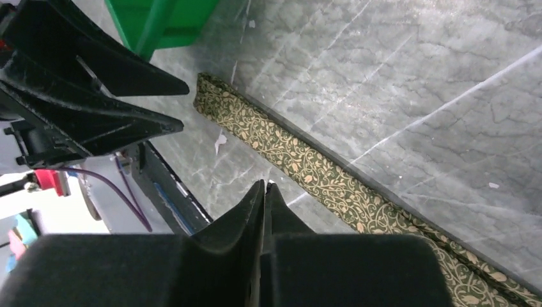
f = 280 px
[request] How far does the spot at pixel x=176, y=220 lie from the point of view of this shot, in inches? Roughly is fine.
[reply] It's about 18 in away.
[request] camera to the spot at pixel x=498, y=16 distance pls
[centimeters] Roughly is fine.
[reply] Depth: 13 cm.
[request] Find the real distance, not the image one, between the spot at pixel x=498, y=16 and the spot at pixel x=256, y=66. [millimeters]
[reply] It comes to 166 mm.
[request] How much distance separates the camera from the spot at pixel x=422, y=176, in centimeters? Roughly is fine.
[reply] Its depth is about 17 cm.
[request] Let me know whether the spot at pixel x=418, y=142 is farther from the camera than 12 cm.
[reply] Yes
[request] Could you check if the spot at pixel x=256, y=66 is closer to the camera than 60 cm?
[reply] Yes
